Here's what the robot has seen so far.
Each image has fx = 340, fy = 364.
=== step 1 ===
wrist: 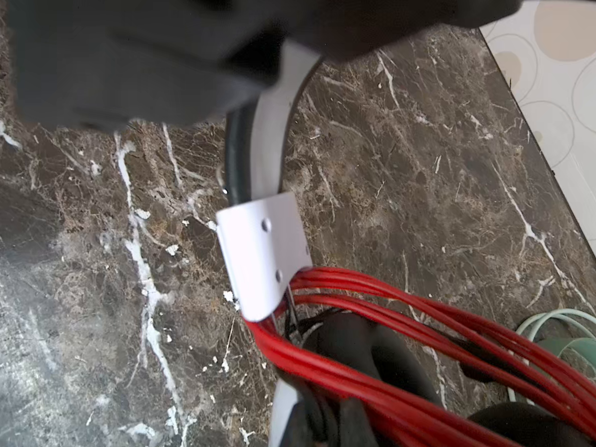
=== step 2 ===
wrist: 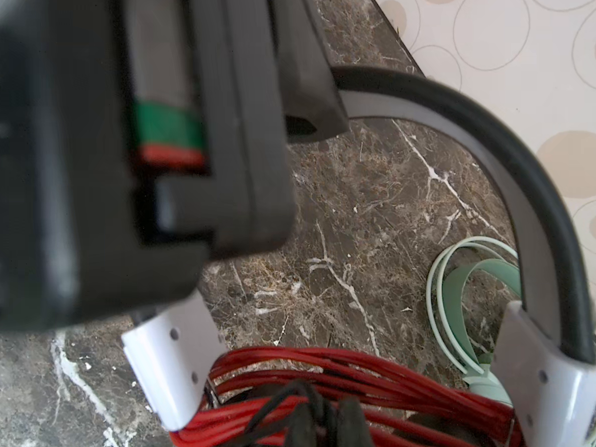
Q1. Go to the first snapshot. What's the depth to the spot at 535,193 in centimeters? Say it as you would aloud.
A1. forty-five centimetres

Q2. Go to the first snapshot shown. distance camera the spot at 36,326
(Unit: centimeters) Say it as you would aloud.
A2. twenty-eight centimetres

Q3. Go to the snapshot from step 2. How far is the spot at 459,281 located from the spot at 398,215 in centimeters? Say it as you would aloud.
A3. eleven centimetres

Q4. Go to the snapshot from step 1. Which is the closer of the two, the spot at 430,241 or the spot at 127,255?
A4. the spot at 127,255

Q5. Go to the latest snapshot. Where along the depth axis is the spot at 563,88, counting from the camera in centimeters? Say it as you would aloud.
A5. forty-two centimetres

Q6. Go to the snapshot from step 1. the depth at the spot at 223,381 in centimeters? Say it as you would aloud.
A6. thirty centimetres

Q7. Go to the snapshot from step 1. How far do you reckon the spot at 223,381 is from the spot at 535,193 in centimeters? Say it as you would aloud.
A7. forty-six centimetres

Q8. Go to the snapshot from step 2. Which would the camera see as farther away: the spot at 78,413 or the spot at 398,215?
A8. the spot at 398,215

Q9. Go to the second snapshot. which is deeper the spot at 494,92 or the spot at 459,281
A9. the spot at 494,92

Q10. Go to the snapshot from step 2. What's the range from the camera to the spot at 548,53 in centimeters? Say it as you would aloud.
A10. forty-one centimetres

